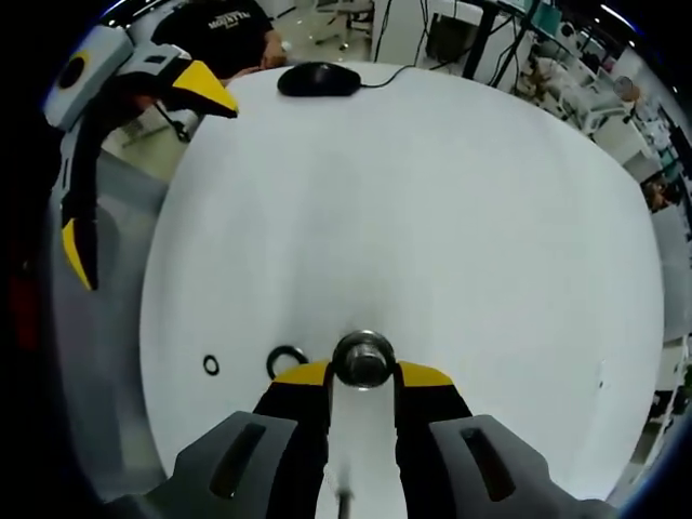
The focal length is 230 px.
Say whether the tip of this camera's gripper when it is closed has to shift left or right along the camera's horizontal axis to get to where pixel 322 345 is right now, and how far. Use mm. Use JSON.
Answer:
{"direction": "left", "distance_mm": 27}

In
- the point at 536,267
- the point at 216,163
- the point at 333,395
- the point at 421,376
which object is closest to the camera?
the point at 421,376

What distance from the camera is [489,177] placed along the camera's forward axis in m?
0.198

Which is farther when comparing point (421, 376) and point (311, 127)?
point (311, 127)

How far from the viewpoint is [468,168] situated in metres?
0.201

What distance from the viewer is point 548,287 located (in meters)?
0.170

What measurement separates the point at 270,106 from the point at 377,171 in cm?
17.6

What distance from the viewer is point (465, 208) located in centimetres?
18.9

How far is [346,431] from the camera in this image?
0.474ft

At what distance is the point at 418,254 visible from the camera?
7.04 inches

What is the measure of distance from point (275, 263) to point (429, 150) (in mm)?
184

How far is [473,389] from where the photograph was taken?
0.150 metres

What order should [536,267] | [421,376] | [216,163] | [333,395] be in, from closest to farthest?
[421,376] < [333,395] < [536,267] < [216,163]

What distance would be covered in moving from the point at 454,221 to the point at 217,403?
0.266 metres

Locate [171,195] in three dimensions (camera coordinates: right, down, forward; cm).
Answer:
(-21.9, -8.3, 20.1)

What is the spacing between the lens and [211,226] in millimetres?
189

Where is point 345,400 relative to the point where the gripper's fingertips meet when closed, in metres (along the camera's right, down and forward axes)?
(-0.011, 0.041, 0.026)

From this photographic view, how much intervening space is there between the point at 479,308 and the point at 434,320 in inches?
1.67

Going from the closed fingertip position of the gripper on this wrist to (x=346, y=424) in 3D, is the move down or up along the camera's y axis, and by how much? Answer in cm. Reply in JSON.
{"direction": "down", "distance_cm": 6.2}

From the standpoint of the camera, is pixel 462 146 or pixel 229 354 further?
pixel 462 146

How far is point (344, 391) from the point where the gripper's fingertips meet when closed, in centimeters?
4.6

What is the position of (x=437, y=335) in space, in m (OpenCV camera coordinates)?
(0.064, 0.055, 0.163)

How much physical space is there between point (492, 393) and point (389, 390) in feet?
0.307

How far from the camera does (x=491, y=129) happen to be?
0.717 ft

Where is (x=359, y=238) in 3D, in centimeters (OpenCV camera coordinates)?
(0.4, -2.1, 18.3)

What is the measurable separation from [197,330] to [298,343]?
3.88 inches

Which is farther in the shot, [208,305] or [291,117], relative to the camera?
[291,117]
